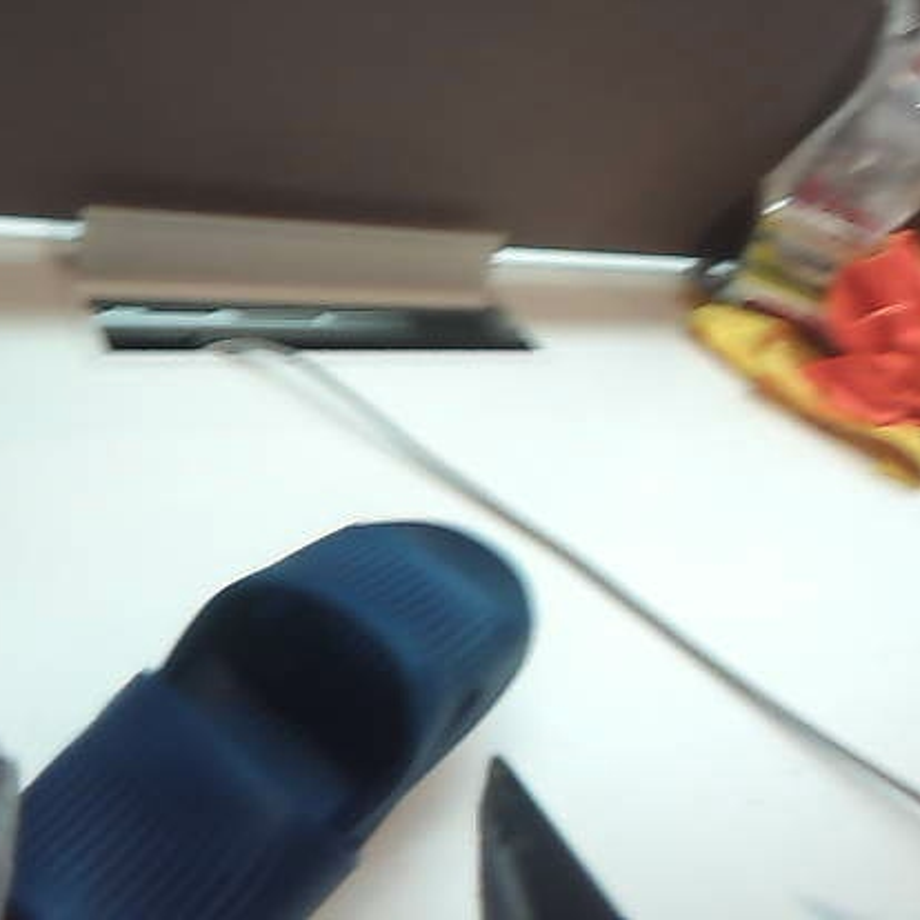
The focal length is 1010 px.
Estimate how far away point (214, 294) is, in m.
0.766
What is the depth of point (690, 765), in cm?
53.1
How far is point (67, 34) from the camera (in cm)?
64.3
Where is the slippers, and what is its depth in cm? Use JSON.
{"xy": [301, 723], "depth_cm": 38.7}
